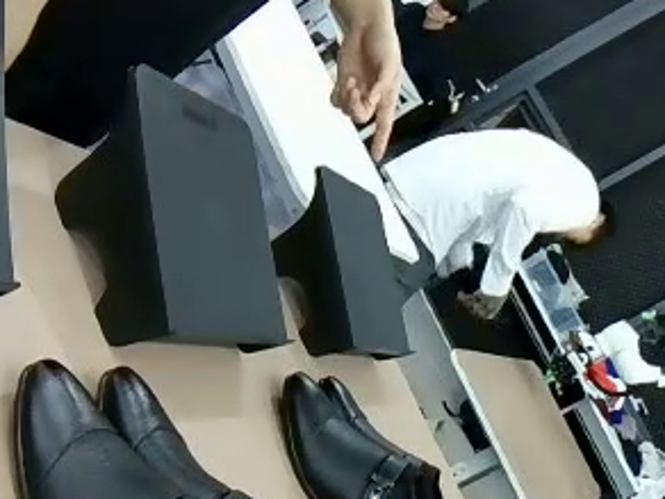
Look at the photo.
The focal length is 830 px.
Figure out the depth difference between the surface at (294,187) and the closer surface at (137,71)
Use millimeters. The depth gap between the surface at (137,71) and the farther surface at (294,187) is 660 millimetres.
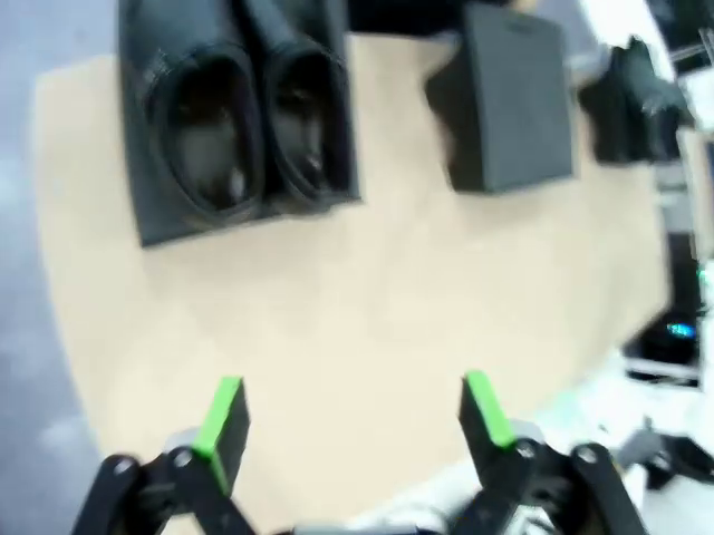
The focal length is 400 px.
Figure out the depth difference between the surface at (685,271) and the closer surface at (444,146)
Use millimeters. The depth gap between the surface at (444,146) and the farther surface at (685,271) is 996 millimetres.
